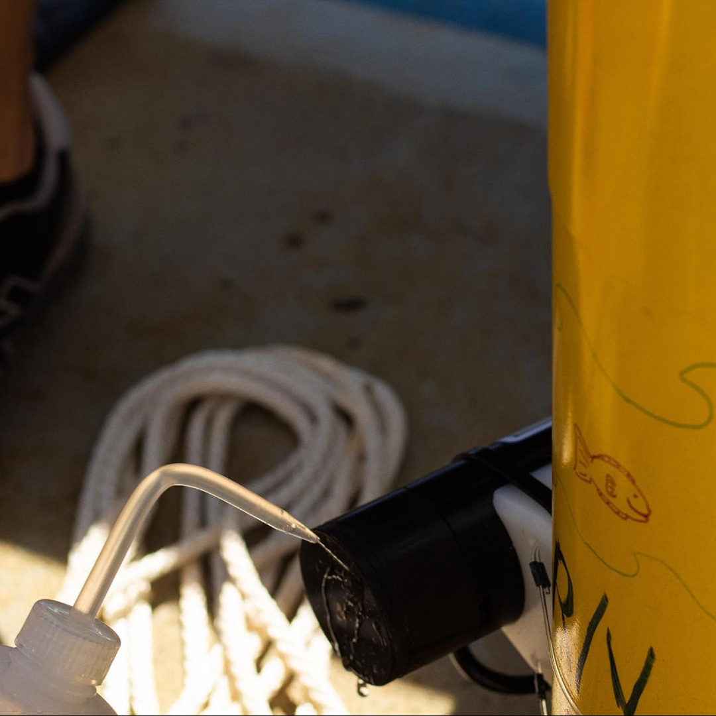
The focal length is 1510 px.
The distance of the white plastic tube at (145, 506) from the bottle cap at (67, 642) is about 0.07 metres.
The estimate for the length of the bottle cap at (67, 642) is 0.04 metres.
The white plastic tube at (145, 506) appears at a camera distance of 0.65 metres.
The bottle cap at (67, 642) lies at roughly 0.60 metres from the camera.
